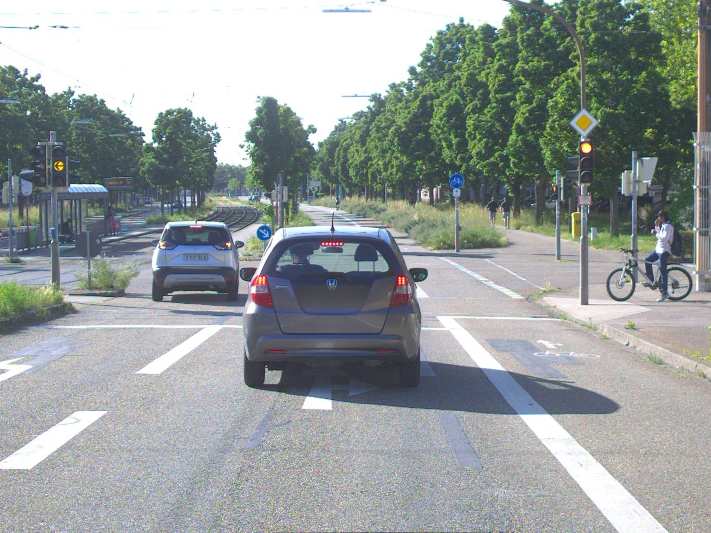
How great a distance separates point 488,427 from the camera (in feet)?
38.4

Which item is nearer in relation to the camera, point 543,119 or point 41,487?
point 41,487

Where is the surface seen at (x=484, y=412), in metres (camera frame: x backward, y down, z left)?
(-12.59, 1.20, -1.06)

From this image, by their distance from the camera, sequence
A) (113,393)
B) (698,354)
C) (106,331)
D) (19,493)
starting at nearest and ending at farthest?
(19,493)
(113,393)
(698,354)
(106,331)

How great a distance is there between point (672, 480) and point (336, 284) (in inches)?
205

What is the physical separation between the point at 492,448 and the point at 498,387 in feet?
13.7

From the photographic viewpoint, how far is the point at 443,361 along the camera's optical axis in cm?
1723

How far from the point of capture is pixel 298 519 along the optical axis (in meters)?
7.92

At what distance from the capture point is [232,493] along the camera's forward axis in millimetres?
8711

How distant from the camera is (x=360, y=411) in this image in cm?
1250

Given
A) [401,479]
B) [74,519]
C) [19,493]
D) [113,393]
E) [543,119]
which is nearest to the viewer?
[74,519]

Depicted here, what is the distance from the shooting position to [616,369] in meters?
16.8

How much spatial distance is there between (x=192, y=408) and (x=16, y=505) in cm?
447

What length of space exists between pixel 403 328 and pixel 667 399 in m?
2.48

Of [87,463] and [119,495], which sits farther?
[87,463]

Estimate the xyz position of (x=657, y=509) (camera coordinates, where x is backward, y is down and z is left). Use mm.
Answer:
(-8291, 1318, -1644)

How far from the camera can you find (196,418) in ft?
39.3

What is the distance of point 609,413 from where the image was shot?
12.6 meters

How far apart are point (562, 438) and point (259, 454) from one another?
232 centimetres

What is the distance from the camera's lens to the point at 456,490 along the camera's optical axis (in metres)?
8.91

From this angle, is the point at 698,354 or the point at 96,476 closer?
the point at 96,476

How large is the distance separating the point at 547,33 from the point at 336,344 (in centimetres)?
6555

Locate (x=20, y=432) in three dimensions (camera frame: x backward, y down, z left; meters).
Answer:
(-11.08, 1.20, 2.43)
